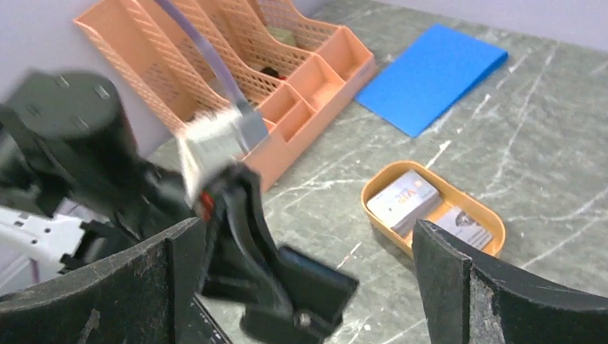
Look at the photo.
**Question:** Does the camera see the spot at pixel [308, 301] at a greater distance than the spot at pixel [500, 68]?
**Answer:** No.

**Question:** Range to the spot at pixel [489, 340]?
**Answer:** 7.8 centimetres.

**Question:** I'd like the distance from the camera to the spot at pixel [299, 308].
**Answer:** 32.3 centimetres.

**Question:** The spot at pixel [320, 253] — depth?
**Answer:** 55.1 centimetres.

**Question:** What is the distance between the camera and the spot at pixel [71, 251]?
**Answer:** 48.8 centimetres.

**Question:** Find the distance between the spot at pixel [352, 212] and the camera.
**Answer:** 57.5 centimetres.

